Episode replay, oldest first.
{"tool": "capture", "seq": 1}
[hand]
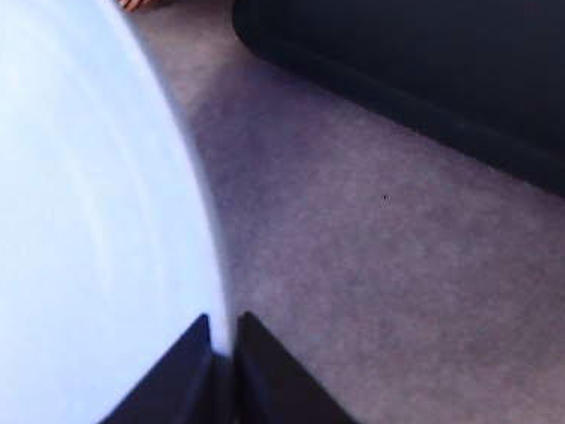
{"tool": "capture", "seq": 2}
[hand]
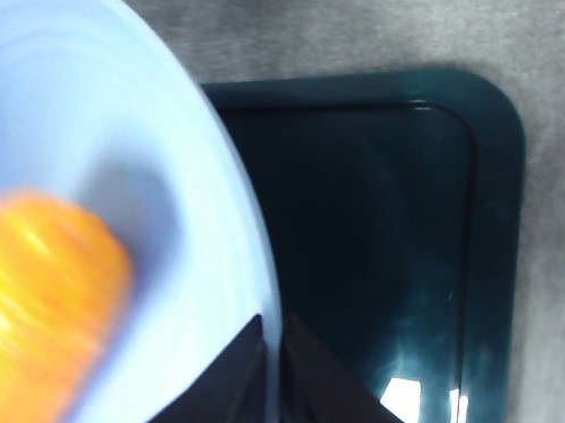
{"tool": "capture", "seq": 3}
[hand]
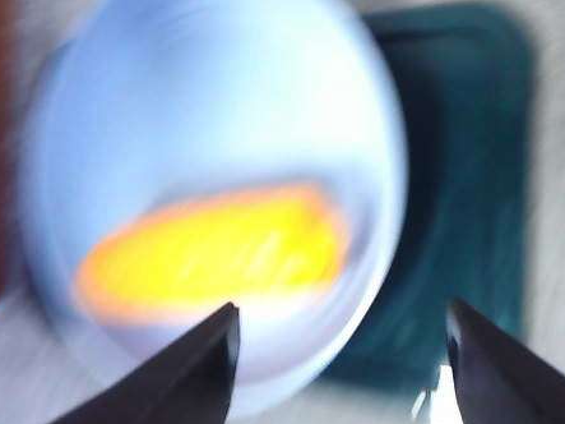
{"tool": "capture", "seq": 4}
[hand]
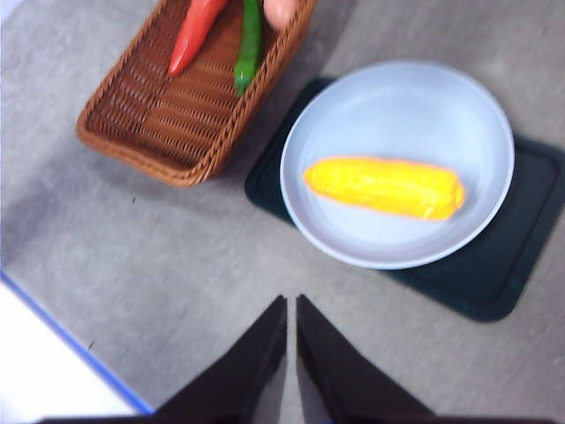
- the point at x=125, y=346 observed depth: 392 millimetres.
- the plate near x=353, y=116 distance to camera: 403 millimetres.
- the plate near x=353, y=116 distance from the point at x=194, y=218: 197 millimetres.
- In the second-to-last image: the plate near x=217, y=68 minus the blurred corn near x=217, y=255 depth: 49 millimetres.
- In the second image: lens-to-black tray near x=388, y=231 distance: 160 millimetres.
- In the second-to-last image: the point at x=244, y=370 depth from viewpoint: 256 millimetres.
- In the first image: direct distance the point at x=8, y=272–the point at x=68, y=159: 36 millimetres.
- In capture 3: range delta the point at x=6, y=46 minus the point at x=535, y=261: 156 millimetres.
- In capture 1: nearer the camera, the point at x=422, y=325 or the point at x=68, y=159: The point at x=68, y=159.
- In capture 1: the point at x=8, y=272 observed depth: 167 millimetres.
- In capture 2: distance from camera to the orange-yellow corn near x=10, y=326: 135 millimetres.
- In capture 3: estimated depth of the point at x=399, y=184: 204 millimetres.
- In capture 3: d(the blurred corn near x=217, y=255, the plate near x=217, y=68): 98 millimetres.
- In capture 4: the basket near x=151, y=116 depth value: 486 millimetres.
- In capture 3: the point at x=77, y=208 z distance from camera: 309 millimetres.
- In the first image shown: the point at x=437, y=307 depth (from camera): 279 millimetres.
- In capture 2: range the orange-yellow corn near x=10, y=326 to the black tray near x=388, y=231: 111 millimetres.
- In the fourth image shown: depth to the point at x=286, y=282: 370 millimetres.
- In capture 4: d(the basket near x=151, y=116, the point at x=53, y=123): 172 millimetres.
